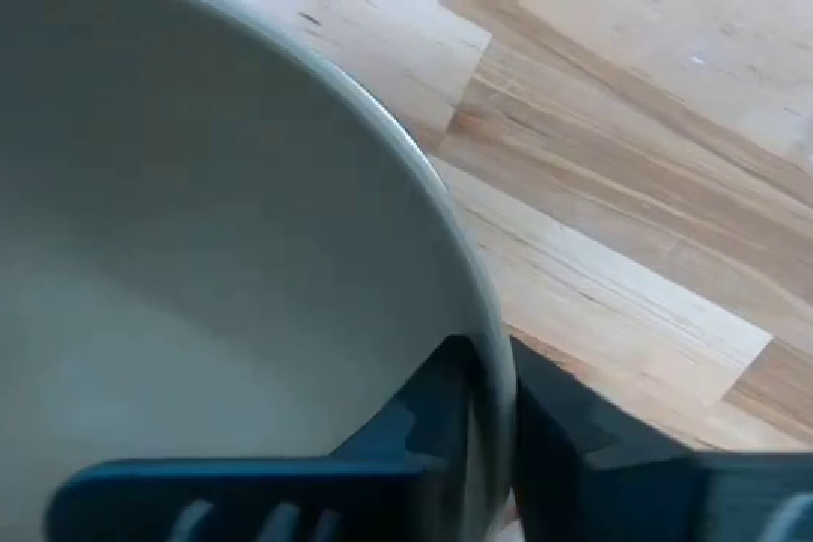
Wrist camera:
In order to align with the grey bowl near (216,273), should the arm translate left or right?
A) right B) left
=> B
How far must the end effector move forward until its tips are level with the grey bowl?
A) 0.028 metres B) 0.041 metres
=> A
